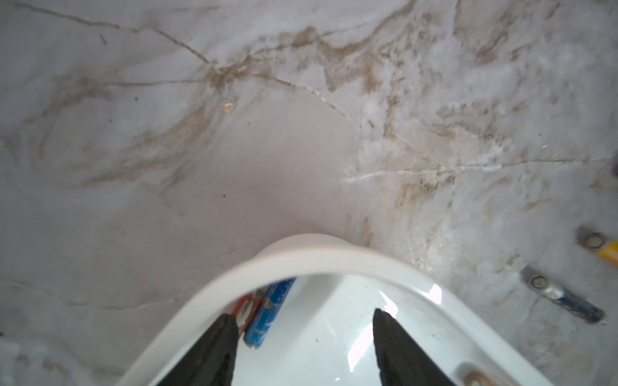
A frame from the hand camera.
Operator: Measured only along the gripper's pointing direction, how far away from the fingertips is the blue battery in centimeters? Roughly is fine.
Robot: Estimated 2 cm.
